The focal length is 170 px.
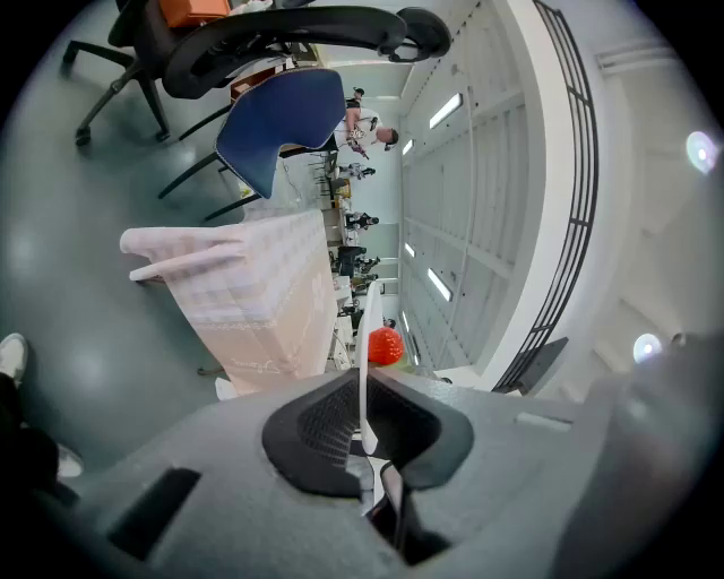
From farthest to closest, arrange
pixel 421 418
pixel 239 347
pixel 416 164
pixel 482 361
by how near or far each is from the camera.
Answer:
pixel 416 164, pixel 482 361, pixel 239 347, pixel 421 418

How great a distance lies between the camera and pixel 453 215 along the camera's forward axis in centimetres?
297.6

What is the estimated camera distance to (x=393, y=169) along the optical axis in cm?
462.8

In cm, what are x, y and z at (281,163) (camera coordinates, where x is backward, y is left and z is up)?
(-206.6, 120.4, 182.6)

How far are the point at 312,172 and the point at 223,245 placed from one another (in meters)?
4.27

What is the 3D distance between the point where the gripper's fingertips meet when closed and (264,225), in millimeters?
374

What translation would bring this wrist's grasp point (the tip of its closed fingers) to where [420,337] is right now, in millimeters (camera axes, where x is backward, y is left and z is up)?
(-4976, -1809, -1562)

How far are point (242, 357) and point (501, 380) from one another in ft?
12.12

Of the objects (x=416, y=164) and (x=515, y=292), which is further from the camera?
(x=416, y=164)

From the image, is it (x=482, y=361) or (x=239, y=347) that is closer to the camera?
(x=239, y=347)

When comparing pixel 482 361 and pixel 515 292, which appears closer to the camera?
pixel 515 292

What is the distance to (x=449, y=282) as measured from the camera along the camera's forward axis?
3.45m

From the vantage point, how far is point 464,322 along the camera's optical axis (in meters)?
2.92

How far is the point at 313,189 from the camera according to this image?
11.951 ft

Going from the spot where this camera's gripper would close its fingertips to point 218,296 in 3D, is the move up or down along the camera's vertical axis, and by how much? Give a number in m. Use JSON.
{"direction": "up", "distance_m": 0.029}

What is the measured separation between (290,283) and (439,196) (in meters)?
4.02

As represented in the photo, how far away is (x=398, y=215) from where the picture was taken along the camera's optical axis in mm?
5393

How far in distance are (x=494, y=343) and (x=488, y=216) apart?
172.8cm

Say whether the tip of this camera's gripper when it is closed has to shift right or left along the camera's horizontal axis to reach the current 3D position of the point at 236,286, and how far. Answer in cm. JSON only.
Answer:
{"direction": "left", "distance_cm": 26.6}

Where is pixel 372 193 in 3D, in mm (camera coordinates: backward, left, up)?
(-5056, -331, 2958)

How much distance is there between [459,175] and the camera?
2479mm

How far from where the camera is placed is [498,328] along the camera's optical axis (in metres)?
1.71

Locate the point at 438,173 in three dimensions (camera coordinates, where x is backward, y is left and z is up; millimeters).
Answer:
(-3206, -1687, 2512)

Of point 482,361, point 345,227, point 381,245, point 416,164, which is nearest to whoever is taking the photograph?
point 482,361

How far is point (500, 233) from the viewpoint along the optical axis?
5.996ft

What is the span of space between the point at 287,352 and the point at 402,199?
18.970 ft

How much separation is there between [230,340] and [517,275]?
2184 millimetres
